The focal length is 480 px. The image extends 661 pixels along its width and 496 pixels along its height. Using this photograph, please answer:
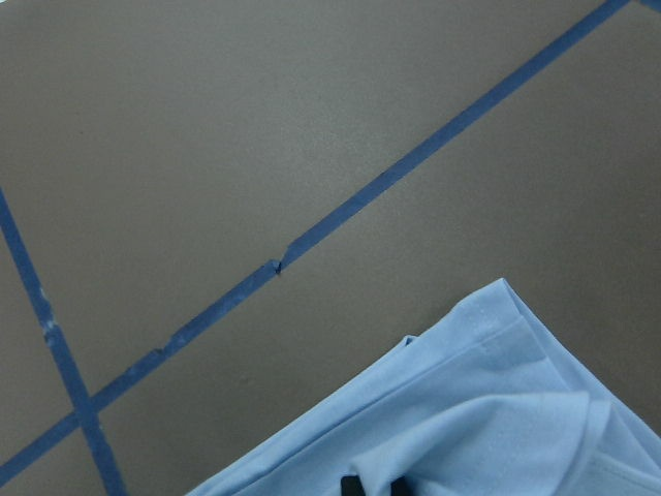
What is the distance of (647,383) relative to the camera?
199 millimetres

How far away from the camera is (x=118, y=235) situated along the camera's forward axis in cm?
29.7

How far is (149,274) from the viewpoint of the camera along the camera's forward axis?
10.99 inches

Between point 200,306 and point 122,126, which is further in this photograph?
point 122,126

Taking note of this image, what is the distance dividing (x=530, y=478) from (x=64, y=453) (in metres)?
0.222

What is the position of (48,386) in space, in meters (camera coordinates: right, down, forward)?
(-0.156, 0.077, 0.262)

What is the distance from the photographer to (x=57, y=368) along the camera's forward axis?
266 mm

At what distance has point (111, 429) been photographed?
0.244m

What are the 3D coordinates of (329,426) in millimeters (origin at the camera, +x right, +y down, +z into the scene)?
(-1, 80, 214)

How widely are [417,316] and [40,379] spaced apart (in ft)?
0.691

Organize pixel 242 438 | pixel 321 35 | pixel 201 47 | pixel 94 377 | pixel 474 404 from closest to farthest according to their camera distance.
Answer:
pixel 474 404 < pixel 242 438 < pixel 94 377 < pixel 321 35 < pixel 201 47

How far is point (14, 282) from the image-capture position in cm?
30.0

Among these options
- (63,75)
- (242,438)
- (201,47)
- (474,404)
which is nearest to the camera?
(474,404)

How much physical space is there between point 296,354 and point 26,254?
20.0 cm

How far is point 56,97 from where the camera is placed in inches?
14.55

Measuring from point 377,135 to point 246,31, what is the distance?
0.479 feet

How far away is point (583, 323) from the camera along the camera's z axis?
21.5cm

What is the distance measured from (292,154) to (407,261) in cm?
10.2

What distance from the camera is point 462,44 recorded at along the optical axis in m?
0.299

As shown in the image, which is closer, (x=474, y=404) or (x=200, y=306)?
(x=474, y=404)

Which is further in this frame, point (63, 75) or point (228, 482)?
point (63, 75)

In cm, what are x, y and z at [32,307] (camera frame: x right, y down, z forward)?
(-18.1, 3.7, 28.8)

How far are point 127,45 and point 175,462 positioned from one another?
0.313m
